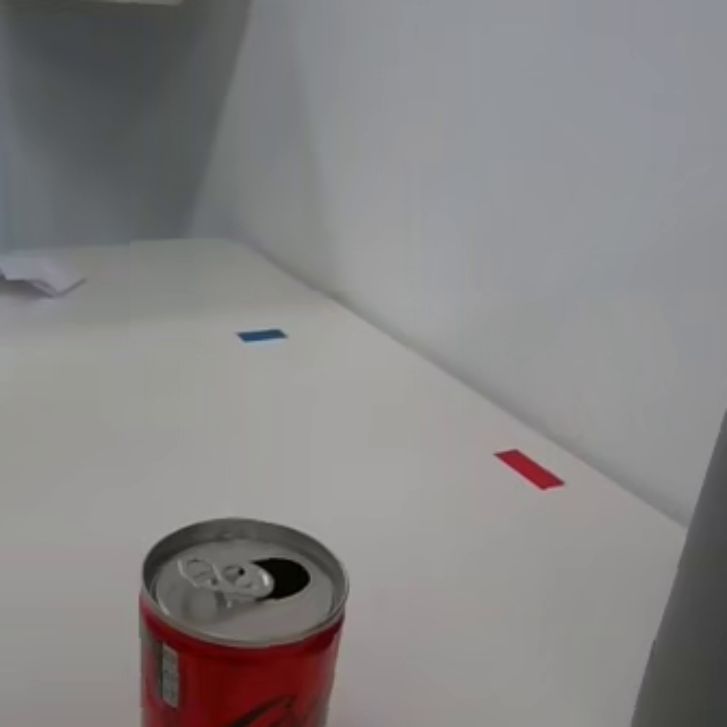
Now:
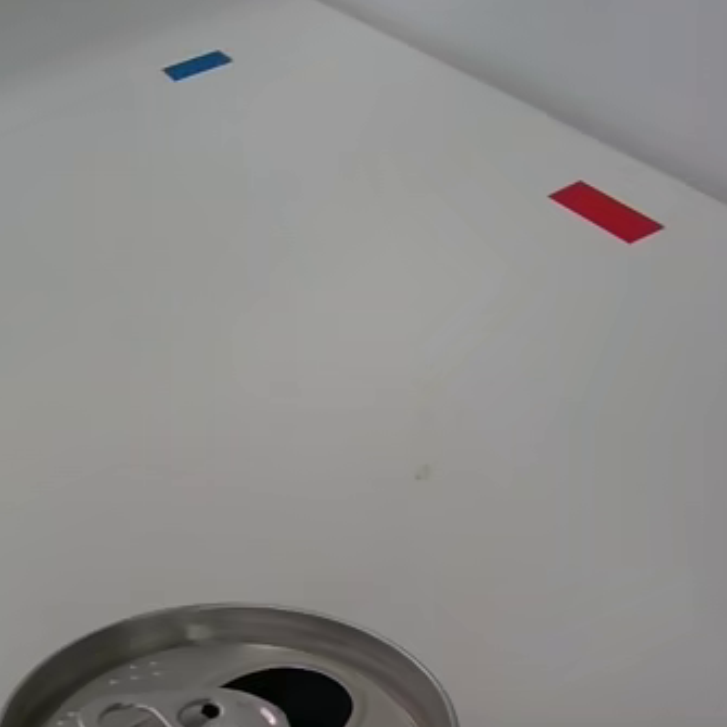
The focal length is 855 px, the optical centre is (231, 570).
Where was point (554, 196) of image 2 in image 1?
[497, 454]
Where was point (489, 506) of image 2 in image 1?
[424, 618]
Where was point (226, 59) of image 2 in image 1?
[283, 335]
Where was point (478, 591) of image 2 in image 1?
[410, 661]
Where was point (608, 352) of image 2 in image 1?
[516, 547]
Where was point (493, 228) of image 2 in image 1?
[452, 466]
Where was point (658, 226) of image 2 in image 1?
[562, 483]
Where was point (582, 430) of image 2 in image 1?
[492, 586]
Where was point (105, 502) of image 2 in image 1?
hidden
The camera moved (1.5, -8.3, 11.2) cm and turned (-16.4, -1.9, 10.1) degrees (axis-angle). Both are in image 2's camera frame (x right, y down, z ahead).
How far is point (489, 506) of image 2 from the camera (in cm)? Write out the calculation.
In image 1: (424, 618)
Lens distortion: small
Without the rotation = (424, 618) rotated by (16.4, 1.9, -10.1) degrees = (444, 331)
Disparity in y = 331 - 506 = -175 px
Pixels from centre = 331 - 570 = -239 px
Depth = (focal length * move down - pixels from centre * move ahead) / disparity = (855 * (-8.3) - (-239) * 11.2) / (-175) = (-7096.5 - (-2676.8)) / (-175) = -4419.7 / (-175) = 25.3 cm
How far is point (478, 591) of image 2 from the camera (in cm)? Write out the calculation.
In image 1: (410, 661)
Lens distortion: small
Without the rotation = (410, 661) rotated by (16.4, 1.9, -10.1) degrees = (435, 379)
Disparity in y = 379 - 591 = -212 px
Pixels from centre = 379 - 570 = -191 px
Depth = (focal length * move down - pixels from centre * move ahead) / disparity = (855 * (-8.3) - (-191) * 11.2) / (-212) = (-7096.5 - (-2139.2)) / (-212) = -4957.3 / (-212) = 23.4 cm
